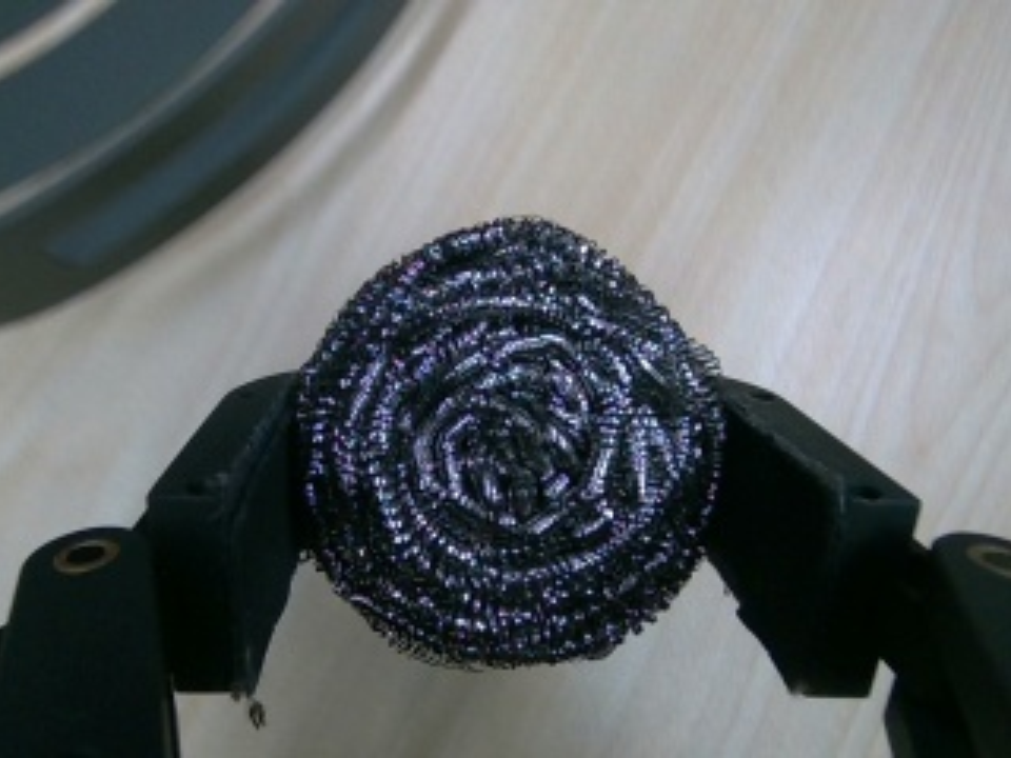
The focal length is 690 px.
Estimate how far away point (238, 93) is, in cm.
14.7
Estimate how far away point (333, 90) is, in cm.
17.9
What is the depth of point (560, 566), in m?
0.07
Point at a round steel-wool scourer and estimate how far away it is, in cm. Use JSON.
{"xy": [507, 402], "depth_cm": 6.9}
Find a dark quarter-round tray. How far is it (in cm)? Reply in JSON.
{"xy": [4, 134], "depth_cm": 18.0}
